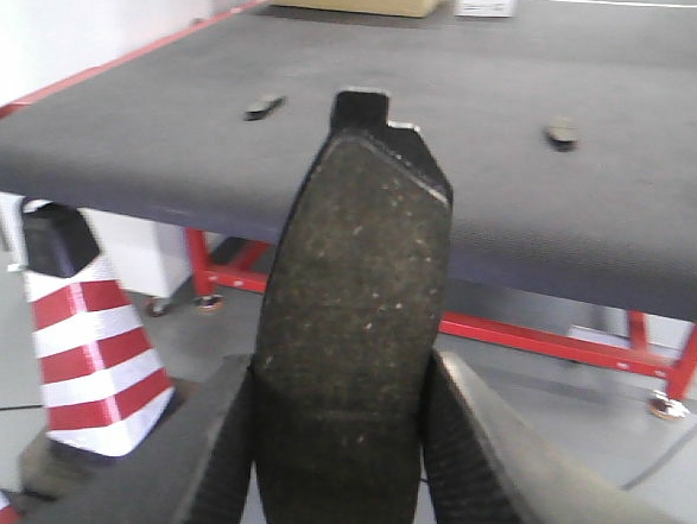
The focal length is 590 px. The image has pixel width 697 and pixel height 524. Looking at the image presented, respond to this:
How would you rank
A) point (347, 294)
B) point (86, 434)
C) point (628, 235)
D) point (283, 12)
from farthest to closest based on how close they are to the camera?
point (283, 12) > point (86, 434) > point (628, 235) > point (347, 294)

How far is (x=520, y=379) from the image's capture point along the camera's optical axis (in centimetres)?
156.7

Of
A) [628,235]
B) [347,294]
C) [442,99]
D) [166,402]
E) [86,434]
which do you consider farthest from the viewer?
[166,402]

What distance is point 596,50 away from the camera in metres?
1.243

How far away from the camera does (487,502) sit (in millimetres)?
82

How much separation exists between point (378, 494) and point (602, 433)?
1.476 metres

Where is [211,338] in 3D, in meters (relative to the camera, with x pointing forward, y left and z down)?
(1.696, 0.393, 0.219)

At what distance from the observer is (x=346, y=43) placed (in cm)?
130.0

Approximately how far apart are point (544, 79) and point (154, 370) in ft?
3.294

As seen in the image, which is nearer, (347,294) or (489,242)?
(347,294)

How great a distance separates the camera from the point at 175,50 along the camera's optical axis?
49.96 inches

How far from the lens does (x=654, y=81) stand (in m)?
1.075

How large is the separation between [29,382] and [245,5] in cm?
118.4

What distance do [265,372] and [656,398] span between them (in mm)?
1612

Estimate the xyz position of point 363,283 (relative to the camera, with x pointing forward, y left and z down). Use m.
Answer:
(0.115, -0.003, 0.004)

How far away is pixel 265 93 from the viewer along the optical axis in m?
1.034

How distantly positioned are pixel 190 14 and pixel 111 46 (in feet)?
0.906

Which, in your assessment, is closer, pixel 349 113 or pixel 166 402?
pixel 349 113

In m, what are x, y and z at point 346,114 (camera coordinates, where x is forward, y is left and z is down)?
(0.115, 0.000, -0.029)

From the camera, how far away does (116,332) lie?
1184 millimetres

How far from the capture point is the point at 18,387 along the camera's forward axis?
1567 millimetres

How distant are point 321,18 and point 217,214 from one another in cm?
92.0
